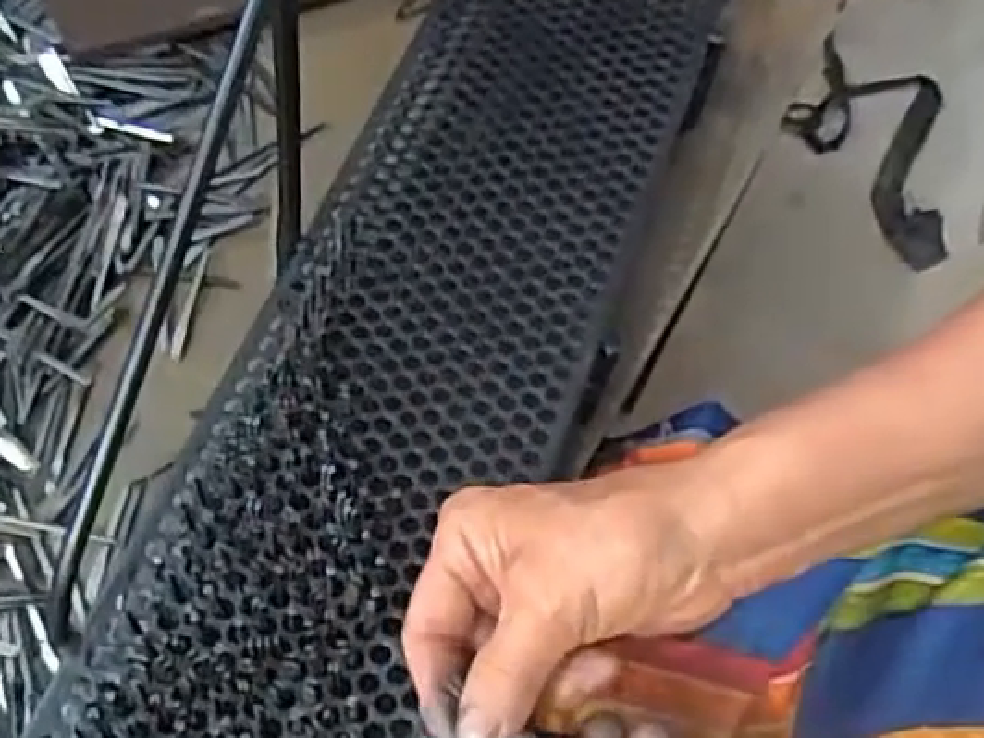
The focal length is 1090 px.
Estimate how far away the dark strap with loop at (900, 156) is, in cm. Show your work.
Edge pixels: (800, 101), (943, 262)
Real size ≈ 27.2 cm
Size in the image = √((943 − 800)² + (262 − 101)²) = 215 px
Depth = focal length × real size ÷ size in the image = 1090 × 27.2 ÷ 215 = 137.9 cm
